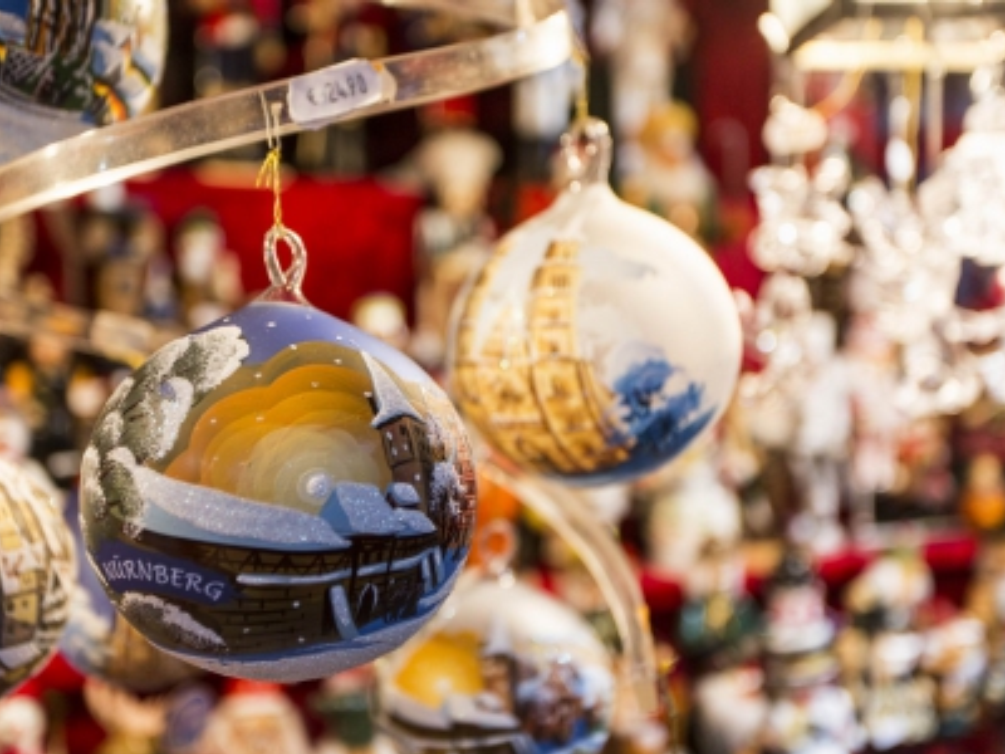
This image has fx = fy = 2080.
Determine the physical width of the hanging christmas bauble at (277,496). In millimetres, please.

80 millimeters

